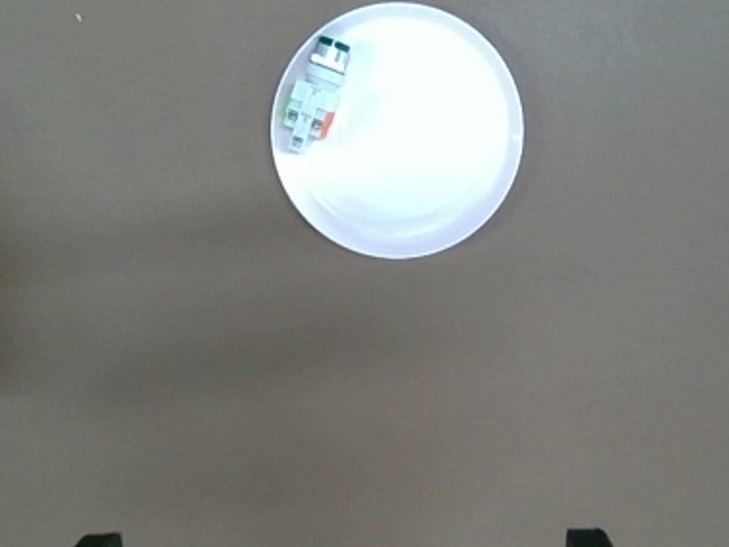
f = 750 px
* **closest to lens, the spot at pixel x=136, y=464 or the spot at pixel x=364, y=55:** spot at pixel x=364, y=55
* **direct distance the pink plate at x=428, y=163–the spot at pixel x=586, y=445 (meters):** 0.26
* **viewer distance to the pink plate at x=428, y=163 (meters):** 0.56
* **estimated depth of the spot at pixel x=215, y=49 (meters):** 0.56
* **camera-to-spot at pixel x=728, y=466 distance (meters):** 0.60
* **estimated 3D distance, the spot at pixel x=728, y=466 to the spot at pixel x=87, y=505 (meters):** 0.54
